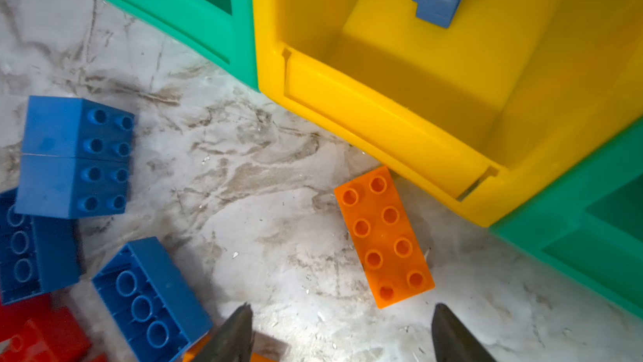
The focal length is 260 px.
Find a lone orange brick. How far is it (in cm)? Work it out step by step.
Position in the image: (383, 236)
Endpoints: (354, 248), (411, 226)
Size in the image = √((411 - 354)² + (248 - 226)²) = 61 px
True size ≈ 3.2 cm
Distance = focal length × true size / size in the image = 260 × 3.2 / 61 = 13.6 cm
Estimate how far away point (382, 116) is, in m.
0.107
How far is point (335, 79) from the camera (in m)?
0.108
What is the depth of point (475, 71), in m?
0.145
